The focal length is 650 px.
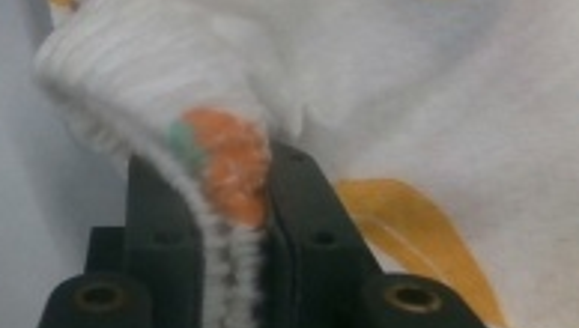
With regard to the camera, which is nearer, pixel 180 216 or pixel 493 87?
pixel 180 216

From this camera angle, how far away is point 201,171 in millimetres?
81

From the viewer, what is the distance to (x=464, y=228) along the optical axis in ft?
0.336

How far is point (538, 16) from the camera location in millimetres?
123

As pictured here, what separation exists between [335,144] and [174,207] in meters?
0.033

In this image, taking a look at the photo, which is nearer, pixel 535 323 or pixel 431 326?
pixel 431 326

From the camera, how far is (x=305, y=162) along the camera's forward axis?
3.61 inches

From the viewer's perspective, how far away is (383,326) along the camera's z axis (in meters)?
0.067

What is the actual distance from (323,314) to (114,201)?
5.1 cm

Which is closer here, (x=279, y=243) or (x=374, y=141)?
(x=279, y=243)

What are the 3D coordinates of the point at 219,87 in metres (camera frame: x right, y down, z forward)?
(-0.009, -0.010, 0.084)

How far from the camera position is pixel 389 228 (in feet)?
0.331

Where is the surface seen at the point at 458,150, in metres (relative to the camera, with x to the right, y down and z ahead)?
(0.025, -0.002, 0.107)

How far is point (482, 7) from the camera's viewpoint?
0.395ft

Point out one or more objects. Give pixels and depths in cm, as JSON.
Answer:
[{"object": "cloth", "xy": [496, 67], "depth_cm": 11.6}]

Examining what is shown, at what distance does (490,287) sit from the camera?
10.0cm

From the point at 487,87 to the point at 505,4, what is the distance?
0.72 inches
